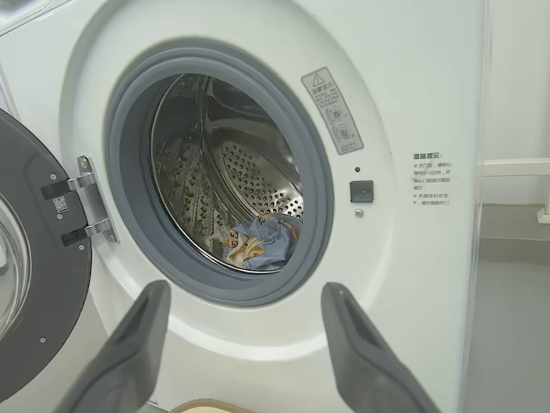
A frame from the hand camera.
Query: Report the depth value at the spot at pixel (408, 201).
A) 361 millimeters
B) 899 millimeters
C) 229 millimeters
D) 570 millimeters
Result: A
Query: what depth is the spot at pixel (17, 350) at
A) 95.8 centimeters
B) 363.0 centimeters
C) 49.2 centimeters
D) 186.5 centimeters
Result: C
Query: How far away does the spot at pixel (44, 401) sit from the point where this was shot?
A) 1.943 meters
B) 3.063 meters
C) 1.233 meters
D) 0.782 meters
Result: D
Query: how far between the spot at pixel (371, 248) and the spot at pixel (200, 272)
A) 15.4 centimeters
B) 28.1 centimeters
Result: B
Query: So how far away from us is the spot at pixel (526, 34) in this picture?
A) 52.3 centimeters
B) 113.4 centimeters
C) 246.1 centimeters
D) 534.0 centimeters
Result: B
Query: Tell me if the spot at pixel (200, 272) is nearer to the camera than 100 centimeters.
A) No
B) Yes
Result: B
